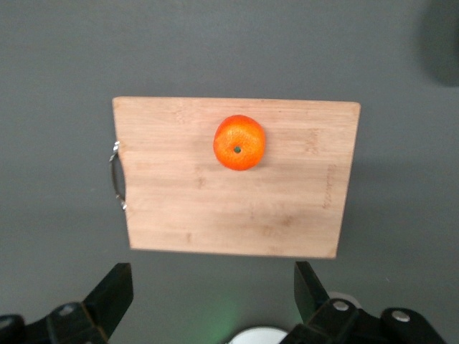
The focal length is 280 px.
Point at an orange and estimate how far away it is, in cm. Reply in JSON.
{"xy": [239, 140], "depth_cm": 32.9}
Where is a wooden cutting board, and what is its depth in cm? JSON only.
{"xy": [281, 207], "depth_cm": 41.4}
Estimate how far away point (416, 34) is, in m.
0.343
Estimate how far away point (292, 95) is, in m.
0.374
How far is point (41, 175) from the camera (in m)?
0.429
